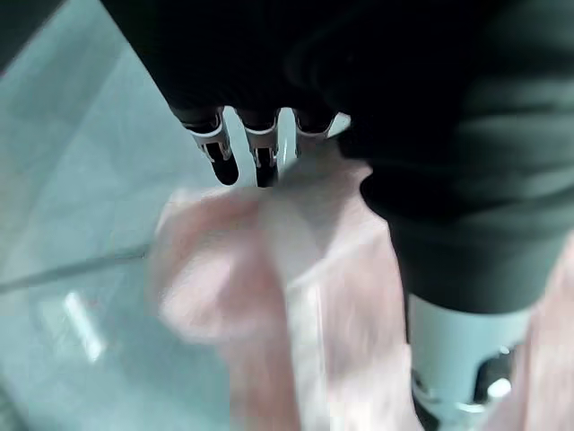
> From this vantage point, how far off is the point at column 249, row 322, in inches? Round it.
7 inches
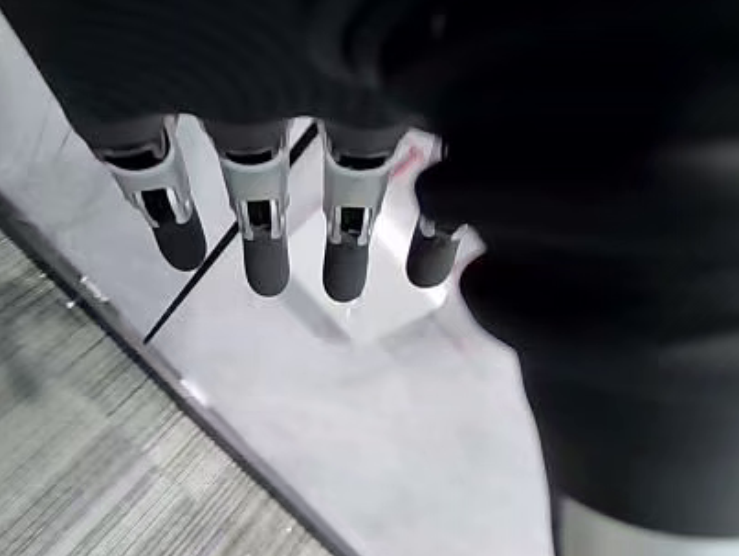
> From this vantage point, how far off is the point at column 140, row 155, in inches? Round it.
5 inches
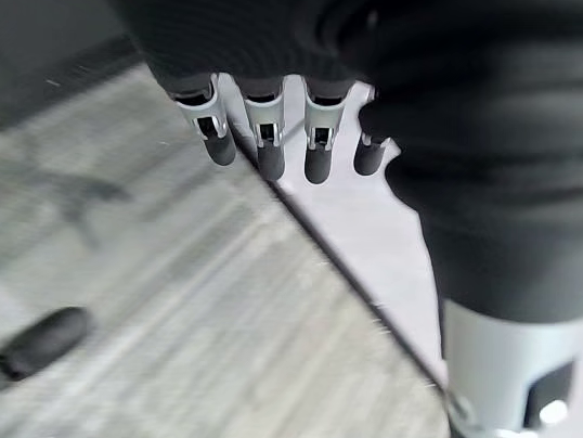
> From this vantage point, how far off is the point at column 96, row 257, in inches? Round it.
22 inches
